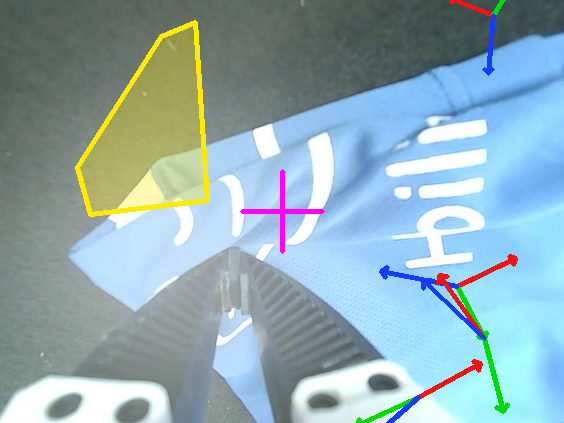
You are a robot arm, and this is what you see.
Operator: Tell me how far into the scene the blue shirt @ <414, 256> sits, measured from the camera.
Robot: Approx. 13.9 centimetres
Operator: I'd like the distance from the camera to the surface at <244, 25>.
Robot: Approx. 10.9 centimetres
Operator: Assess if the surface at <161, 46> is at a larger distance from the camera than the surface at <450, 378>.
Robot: No
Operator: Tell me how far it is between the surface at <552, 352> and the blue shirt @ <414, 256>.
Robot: Approx. 8.2 centimetres
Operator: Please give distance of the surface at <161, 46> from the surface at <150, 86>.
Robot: Approx. 1.2 centimetres
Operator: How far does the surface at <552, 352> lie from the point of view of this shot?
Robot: Approx. 16.4 centimetres
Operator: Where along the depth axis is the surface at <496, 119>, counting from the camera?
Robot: Approx. 11.7 centimetres
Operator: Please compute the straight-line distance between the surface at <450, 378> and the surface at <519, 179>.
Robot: Approx. 8.8 centimetres
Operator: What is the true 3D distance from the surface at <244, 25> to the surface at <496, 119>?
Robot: Approx. 7.7 centimetres
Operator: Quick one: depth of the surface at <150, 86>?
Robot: Approx. 11.5 centimetres
